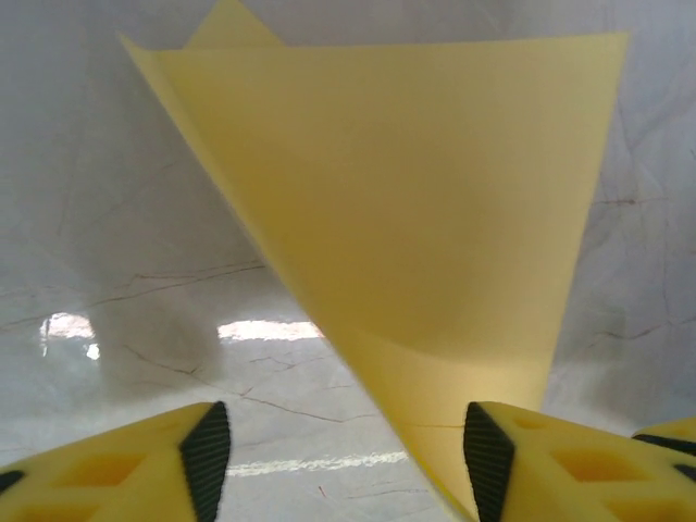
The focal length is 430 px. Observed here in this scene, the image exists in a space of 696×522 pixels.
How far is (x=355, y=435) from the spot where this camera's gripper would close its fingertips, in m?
0.036

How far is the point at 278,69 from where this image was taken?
0.268 ft

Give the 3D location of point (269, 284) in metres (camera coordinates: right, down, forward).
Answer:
(-0.017, 0.005, 0.099)

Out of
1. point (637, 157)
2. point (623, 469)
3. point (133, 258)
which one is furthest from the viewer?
point (637, 157)

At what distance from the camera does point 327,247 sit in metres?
0.098

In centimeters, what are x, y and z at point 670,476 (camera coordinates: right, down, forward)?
(4.6, 3.0, 5.9)

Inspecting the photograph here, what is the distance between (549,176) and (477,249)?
27mm

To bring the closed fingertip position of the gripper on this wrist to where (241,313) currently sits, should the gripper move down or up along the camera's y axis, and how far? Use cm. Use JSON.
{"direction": "up", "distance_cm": 2.3}

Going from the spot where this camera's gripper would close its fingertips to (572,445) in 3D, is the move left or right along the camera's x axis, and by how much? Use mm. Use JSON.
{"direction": "right", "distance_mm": 37}

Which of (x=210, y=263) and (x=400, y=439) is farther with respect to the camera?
(x=400, y=439)

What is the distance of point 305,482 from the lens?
12.6cm

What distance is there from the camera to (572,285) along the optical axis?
5.07 inches

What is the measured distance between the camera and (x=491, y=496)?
7.7 cm

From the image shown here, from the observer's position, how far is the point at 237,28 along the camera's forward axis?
78 millimetres

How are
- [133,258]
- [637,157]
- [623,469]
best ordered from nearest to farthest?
[623,469], [133,258], [637,157]

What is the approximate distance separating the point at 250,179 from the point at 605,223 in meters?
0.102

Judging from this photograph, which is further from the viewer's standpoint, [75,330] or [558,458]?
[75,330]

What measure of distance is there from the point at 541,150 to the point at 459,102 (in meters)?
0.027

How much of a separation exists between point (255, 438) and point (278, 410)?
10mm

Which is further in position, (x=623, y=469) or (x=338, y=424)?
(x=338, y=424)

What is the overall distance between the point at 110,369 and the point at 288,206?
5.4 cm

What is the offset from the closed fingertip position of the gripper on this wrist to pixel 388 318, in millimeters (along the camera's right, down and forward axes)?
(11, -21, 17)

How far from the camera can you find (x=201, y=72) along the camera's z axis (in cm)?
7.8

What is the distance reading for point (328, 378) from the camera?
0.114 m

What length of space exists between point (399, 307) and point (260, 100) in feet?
0.193

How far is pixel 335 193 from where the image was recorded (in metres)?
0.093

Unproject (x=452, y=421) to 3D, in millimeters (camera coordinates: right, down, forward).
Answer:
(34, 49, 130)
